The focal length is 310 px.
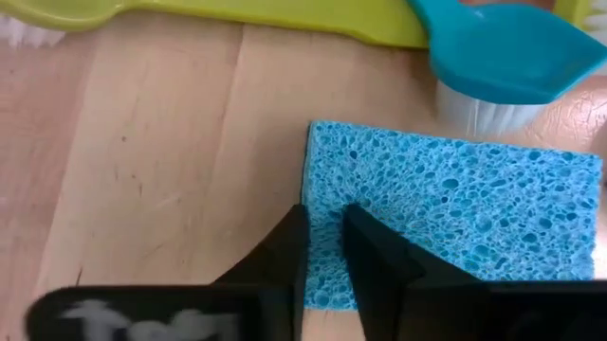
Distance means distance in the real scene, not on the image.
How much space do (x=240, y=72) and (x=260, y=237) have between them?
2.13 inches

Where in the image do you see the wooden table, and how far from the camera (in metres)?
(143, 152), 0.095 metres

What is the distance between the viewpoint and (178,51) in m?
0.097

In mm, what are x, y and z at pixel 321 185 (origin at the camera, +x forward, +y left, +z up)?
(92, -6, -5)

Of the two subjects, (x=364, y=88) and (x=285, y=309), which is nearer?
(x=285, y=309)

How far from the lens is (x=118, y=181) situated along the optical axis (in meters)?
0.094

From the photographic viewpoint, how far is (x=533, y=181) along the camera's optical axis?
0.098 m

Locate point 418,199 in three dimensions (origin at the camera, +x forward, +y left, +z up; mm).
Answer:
(94, -35, -9)

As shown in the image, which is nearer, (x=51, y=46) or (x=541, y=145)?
(x=51, y=46)

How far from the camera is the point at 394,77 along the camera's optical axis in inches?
4.31

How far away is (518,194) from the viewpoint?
97 millimetres

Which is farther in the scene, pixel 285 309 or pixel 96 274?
pixel 96 274

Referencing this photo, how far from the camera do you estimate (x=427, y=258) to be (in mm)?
68

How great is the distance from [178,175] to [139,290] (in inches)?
2.63

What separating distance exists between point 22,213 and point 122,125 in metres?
0.038

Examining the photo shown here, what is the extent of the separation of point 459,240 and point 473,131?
0.038 meters

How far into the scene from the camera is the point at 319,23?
0.319 ft

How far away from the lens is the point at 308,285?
8.9cm
